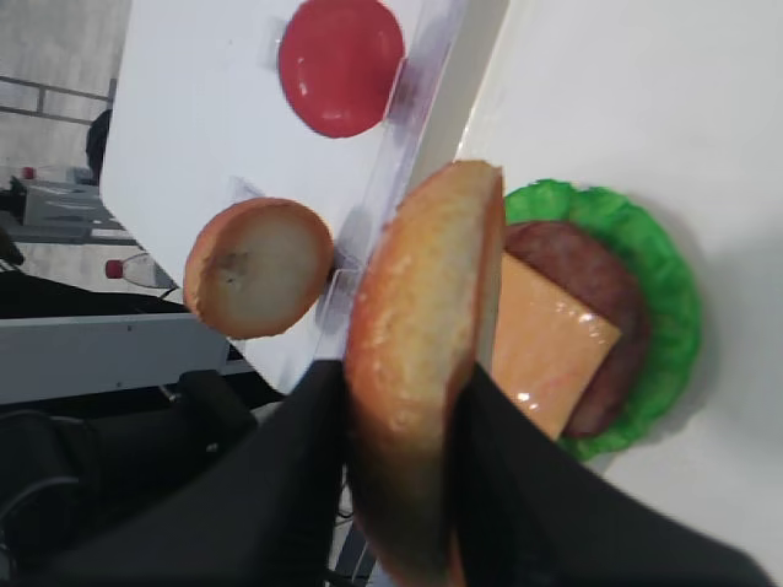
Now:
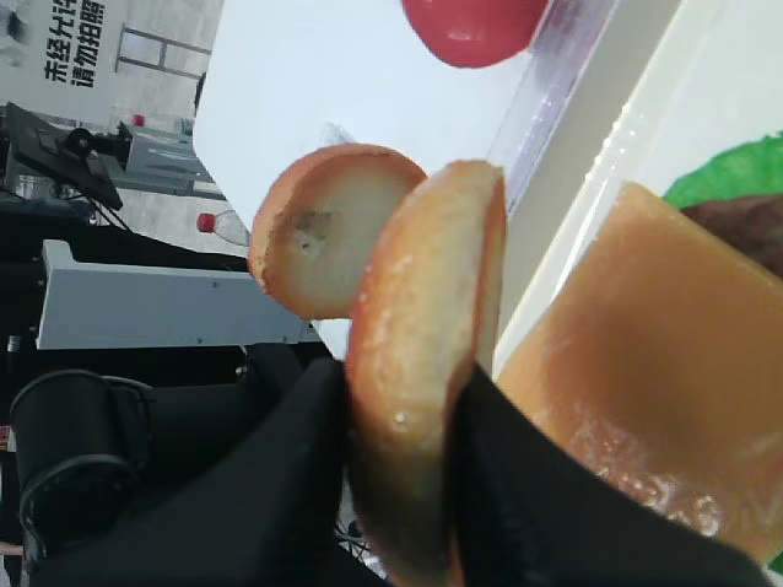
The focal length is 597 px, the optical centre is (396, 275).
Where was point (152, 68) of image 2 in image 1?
[29, 114]
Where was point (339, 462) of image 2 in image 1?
on the gripper
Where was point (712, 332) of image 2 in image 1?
[497, 306]
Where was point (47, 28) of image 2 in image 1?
out of view
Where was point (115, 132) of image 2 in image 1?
[8, 187]
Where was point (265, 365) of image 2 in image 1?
[200, 390]
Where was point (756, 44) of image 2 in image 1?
[526, 118]
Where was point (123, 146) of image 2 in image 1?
[17, 201]
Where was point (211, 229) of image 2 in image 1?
[119, 274]
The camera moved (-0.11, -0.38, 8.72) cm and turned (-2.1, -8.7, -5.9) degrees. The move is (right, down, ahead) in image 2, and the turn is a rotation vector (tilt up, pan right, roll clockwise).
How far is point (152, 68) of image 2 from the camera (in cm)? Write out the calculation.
Match in image 1: (29, 114)
Lens distortion: small
Corrected for the turn = (29, 114) rotated by (2.1, 8.7, 5.9) degrees = (158, 73)
Parallax in x = 158 - 152 = 6 px, too small to triangulate
Depth by eye ≈ 242.2 cm
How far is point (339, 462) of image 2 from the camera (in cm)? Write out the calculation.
Match in image 1: it moves with the camera, so can't triangulate
Depth by eye ≈ 11.1 cm
